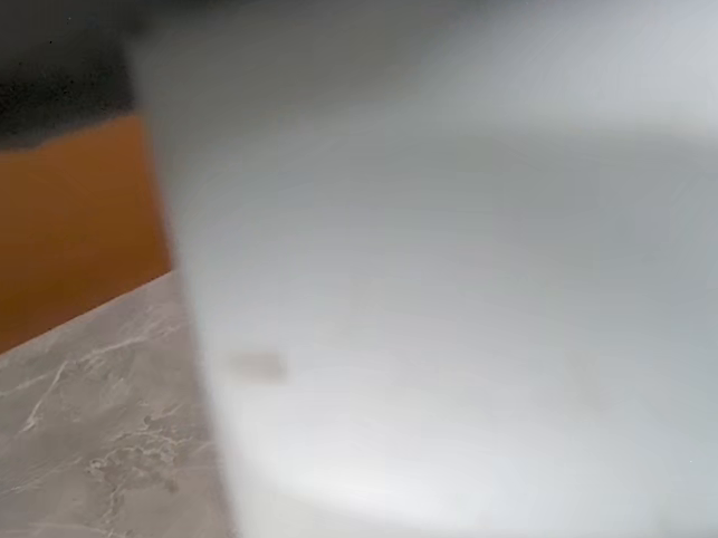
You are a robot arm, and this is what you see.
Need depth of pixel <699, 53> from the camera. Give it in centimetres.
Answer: About 3.4cm from the camera.
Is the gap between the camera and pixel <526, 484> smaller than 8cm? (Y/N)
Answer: Y.
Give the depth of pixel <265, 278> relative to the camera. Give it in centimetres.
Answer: It's 4.5cm away.
